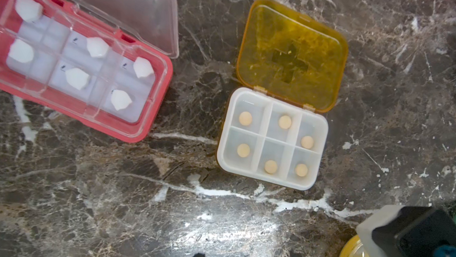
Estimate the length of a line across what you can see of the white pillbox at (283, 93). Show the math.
Real size ~ 9.1 cm
Edge pixels: (242, 84), (333, 106)
Size in the image = sqrt((333 - 242)**2 + (106 - 84)**2) = 94 px
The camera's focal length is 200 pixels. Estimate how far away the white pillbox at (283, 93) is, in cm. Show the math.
Distance = focal length * real size / size in the image = 200 * 9.1 / 94 = 19.4 cm
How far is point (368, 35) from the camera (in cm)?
20.6
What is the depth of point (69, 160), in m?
0.151
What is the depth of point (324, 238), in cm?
20.9
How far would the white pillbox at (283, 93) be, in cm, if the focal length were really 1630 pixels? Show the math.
Distance = focal length * real size / size in the image = 1630 * 9.1 / 94 = 157.8 cm
